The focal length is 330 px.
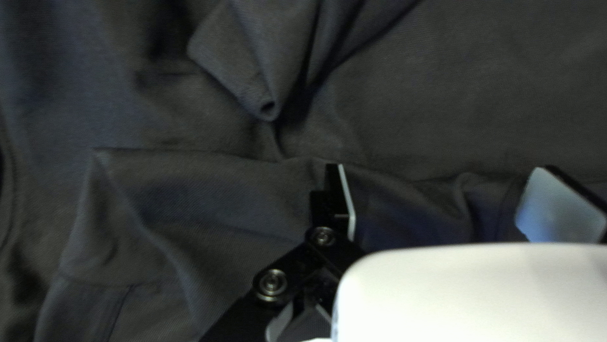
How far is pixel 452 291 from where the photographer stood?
0.070 m

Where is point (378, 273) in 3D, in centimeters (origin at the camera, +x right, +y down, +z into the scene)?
(1.9, 2.3, 7.5)

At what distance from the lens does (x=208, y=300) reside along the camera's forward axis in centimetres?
14.4

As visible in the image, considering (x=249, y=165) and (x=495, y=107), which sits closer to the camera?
(x=249, y=165)

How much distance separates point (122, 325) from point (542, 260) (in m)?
0.172

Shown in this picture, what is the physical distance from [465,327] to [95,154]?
0.131 metres

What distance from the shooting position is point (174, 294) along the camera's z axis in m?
0.164

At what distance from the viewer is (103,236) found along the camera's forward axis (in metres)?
0.142

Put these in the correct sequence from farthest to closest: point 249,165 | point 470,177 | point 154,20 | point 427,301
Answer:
point 470,177
point 249,165
point 154,20
point 427,301

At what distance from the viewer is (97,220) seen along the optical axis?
0.455 feet

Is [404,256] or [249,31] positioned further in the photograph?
[249,31]

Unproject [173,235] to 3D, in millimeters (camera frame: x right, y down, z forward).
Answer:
(-50, 26, 140)

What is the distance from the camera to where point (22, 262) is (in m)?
0.152

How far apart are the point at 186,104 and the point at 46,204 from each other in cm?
8.6

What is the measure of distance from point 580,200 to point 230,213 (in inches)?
5.20

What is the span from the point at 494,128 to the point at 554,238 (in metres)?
0.060

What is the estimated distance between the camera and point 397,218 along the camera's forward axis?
0.492 feet

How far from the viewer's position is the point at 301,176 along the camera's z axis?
0.149 m

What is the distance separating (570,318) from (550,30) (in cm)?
14.2

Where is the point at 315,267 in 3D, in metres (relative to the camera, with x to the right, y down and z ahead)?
(0.007, 0.029, 0.101)

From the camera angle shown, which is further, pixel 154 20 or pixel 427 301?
pixel 154 20

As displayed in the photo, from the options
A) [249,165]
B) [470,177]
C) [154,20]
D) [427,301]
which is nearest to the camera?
[427,301]

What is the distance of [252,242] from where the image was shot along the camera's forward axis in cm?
15.2
